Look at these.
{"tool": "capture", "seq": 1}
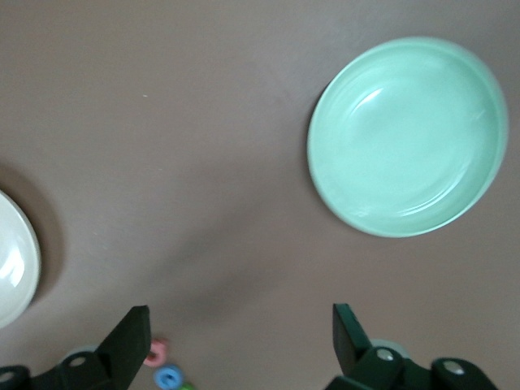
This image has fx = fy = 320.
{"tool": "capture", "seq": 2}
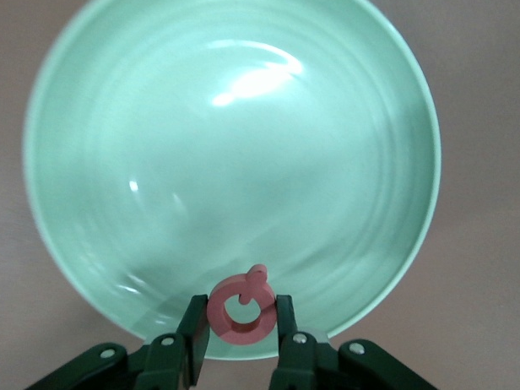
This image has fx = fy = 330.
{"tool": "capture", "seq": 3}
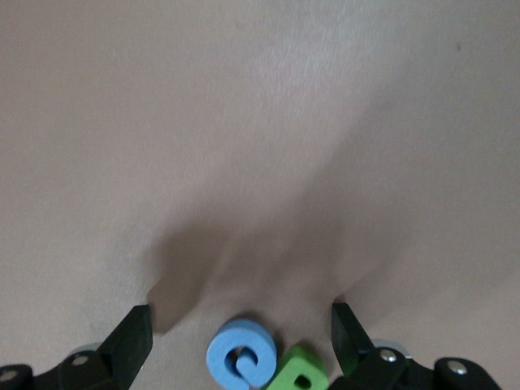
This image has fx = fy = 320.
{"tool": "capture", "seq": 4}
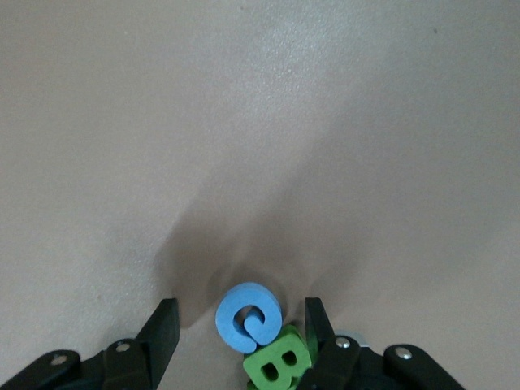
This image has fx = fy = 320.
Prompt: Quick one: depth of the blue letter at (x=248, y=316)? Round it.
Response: 15 cm.

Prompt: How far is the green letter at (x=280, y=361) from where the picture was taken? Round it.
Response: 15 cm.

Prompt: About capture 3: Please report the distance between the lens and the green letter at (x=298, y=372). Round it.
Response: 14 cm.

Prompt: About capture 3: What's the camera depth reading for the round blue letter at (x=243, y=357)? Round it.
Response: 14 cm.

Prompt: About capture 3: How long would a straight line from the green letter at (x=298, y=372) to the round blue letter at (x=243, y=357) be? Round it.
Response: 3 cm.

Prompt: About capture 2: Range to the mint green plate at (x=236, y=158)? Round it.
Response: 18 cm.

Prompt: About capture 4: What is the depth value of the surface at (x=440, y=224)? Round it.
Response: 15 cm.

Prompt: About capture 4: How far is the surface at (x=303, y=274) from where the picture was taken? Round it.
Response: 16 cm.

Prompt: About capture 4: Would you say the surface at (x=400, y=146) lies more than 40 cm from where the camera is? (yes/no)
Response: No.

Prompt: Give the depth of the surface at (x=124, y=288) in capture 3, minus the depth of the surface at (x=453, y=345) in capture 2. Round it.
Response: -6 cm.

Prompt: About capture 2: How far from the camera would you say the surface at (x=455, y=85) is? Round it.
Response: 17 cm.

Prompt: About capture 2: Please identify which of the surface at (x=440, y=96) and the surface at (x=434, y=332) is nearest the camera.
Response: The surface at (x=440, y=96).

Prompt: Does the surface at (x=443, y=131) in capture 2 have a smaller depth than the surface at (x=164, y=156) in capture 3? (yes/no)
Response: No.

